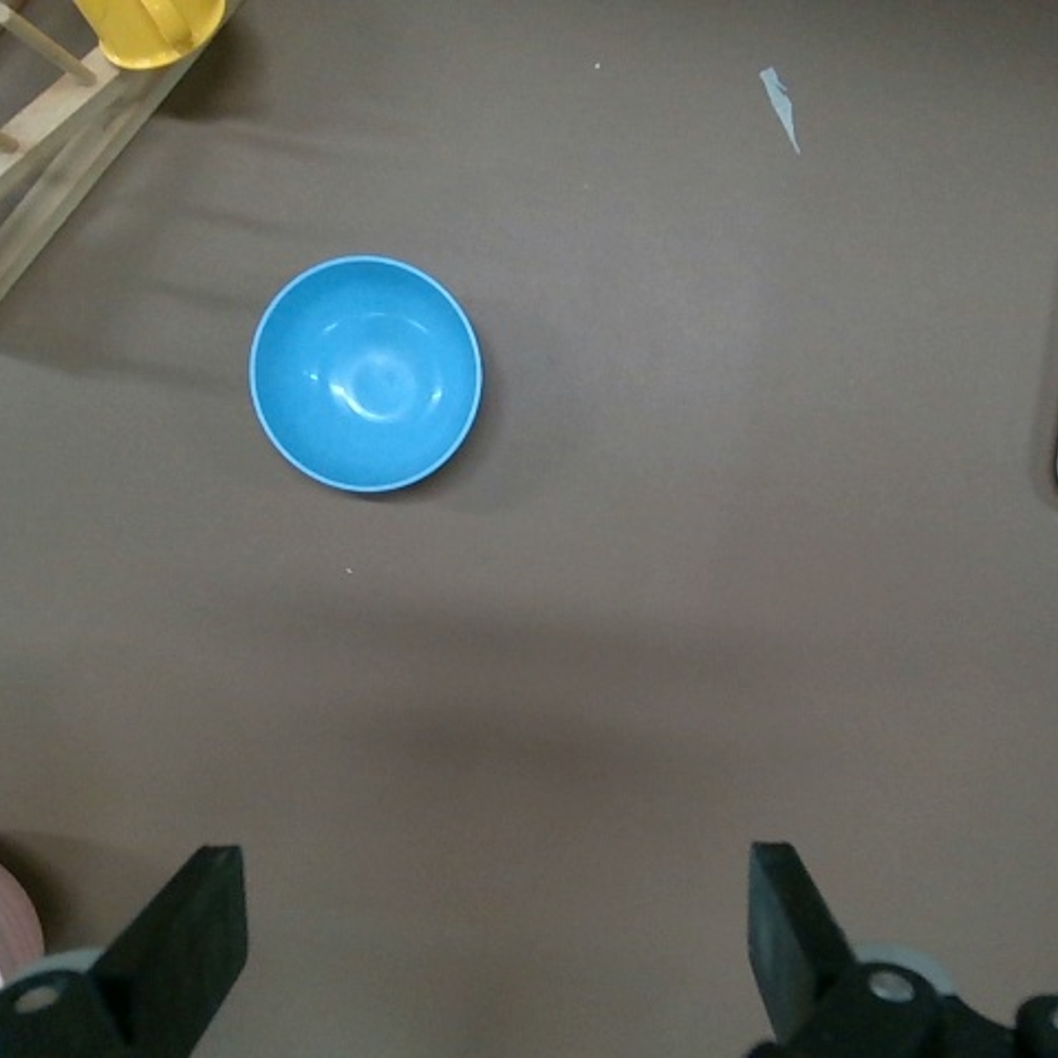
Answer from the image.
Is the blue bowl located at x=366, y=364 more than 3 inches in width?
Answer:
Yes.
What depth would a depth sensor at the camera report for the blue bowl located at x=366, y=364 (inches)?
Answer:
Approx. 20.8 inches.
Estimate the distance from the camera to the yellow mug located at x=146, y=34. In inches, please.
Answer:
Approx. 17.5 inches.
